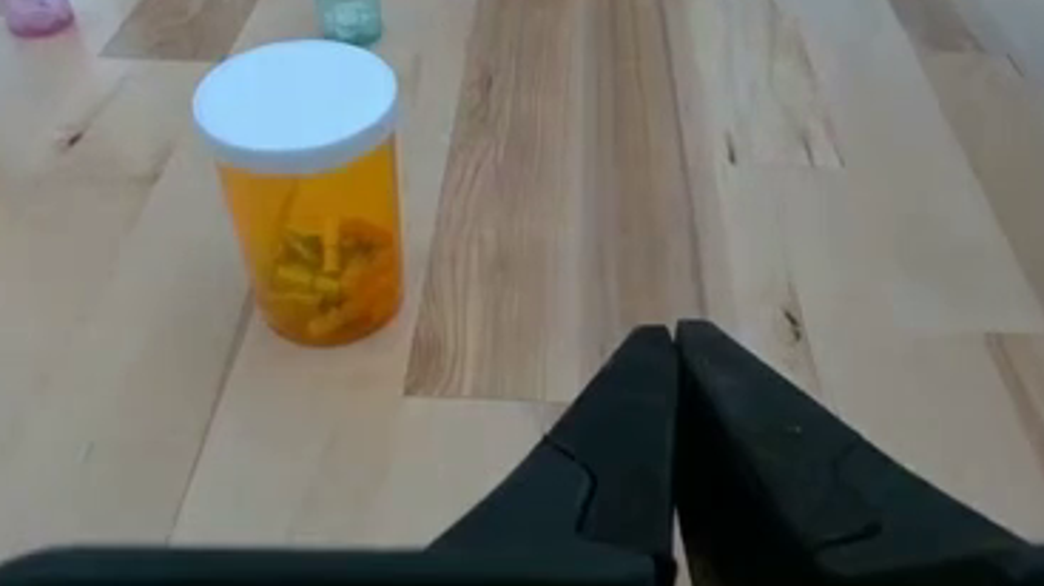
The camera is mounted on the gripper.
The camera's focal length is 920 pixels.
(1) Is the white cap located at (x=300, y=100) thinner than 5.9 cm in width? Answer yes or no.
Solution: yes
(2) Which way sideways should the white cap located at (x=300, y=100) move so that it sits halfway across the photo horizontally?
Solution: right
